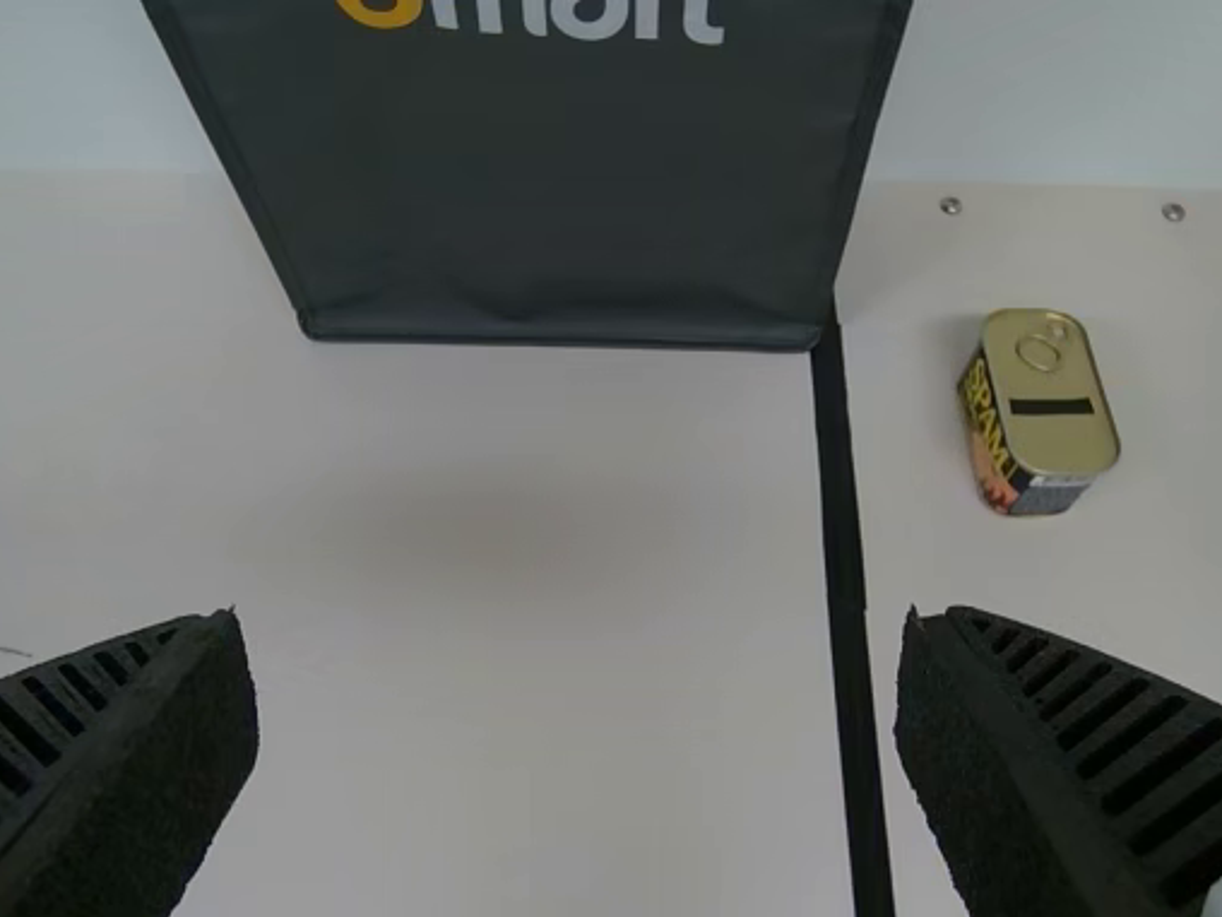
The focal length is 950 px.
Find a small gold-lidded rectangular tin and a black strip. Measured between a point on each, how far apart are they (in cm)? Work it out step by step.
Small gold-lidded rectangular tin: pixel (1030, 391), depth ≈ 46.9 cm
Black strip: pixel (831, 419), depth ≈ 51.3 cm
Offset in the image plane ≈ 9.2 cm
Depth offset = 51.3 - 46.9 = 4.4 cm
Total distance = √(offset in the image plane² + depth offset²) = √(9.2² + 4.4²) = 10.2 cm
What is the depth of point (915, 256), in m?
0.564
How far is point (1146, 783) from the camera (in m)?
0.081
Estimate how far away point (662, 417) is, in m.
0.510
